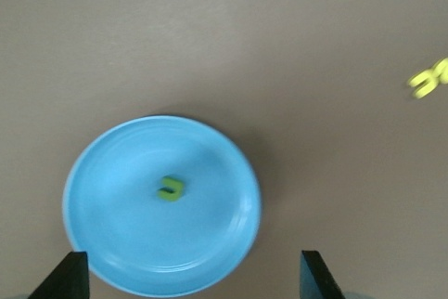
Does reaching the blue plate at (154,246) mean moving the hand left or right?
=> It's left for the blue plate at (154,246).
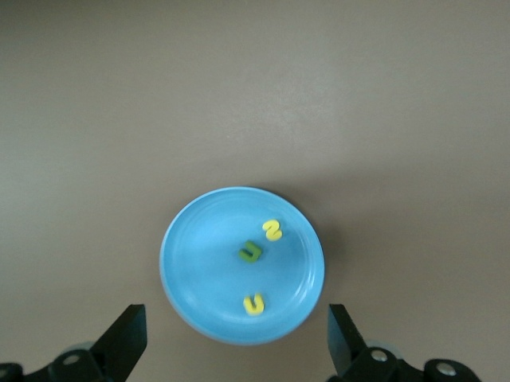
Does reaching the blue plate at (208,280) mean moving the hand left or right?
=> It's left for the blue plate at (208,280).
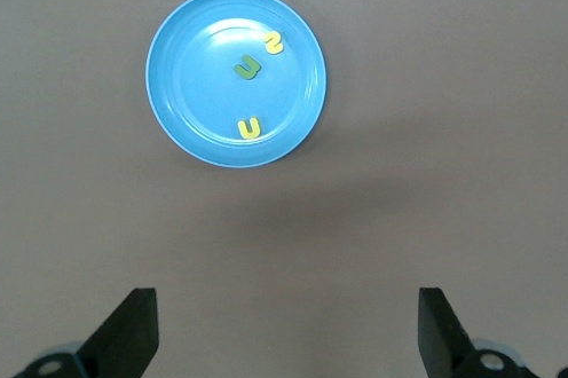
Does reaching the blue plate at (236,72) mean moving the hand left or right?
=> It's left for the blue plate at (236,72).
